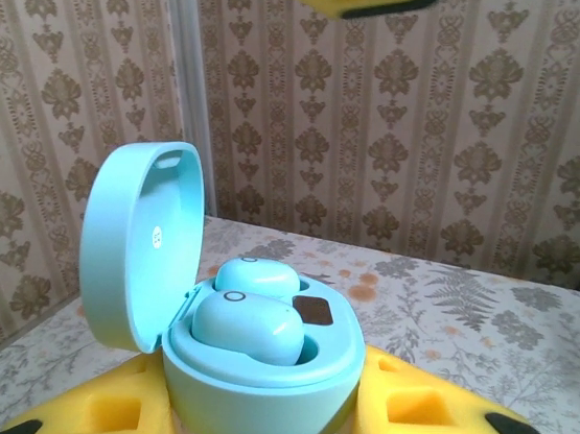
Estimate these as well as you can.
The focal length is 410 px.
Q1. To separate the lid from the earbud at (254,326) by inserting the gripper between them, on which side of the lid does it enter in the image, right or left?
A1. right

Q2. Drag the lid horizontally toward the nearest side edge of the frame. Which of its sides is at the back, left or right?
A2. right

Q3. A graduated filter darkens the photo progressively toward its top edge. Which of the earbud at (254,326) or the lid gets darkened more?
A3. the lid

